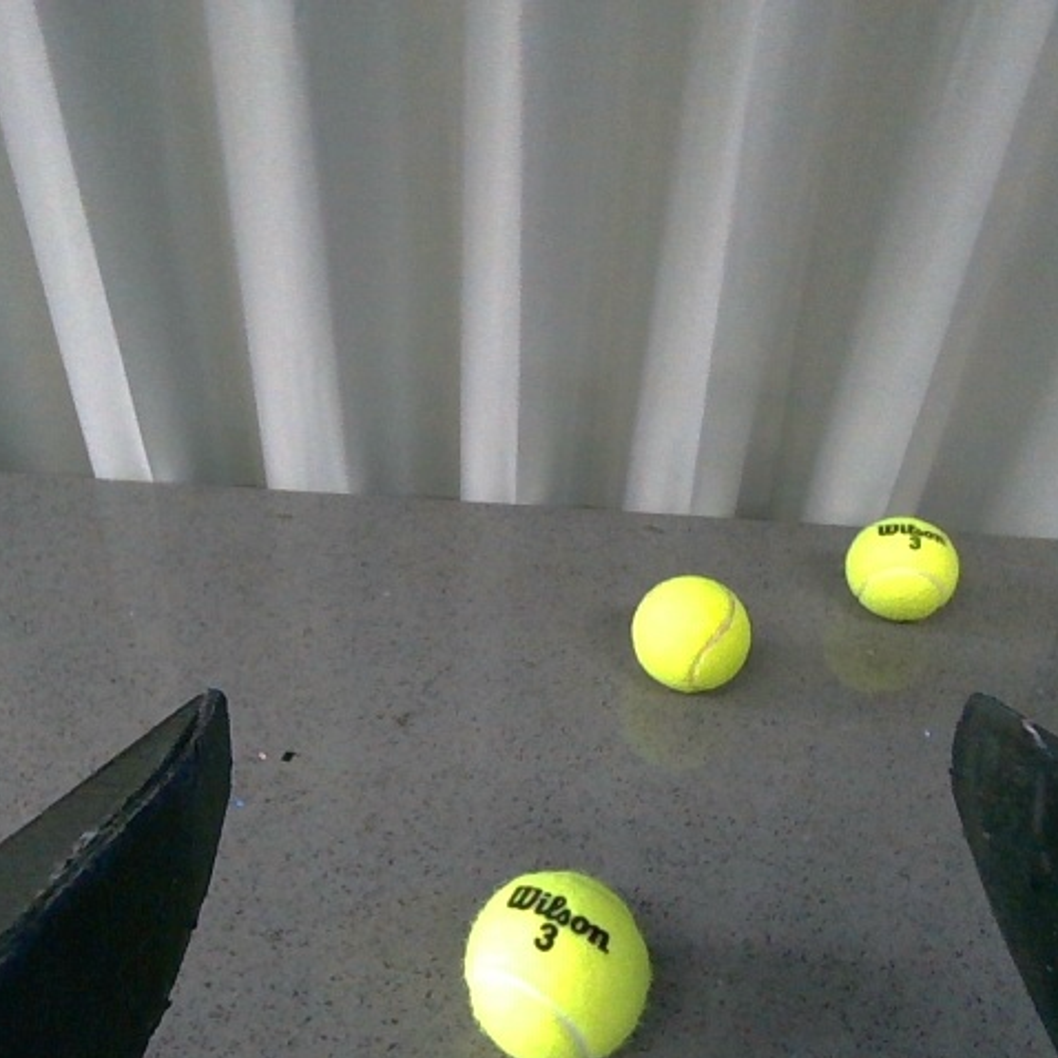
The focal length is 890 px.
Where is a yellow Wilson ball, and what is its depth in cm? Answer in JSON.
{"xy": [554, 966], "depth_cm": 30.3}
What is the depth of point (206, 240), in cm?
62.4
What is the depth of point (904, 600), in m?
0.562
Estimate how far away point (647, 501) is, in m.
0.699
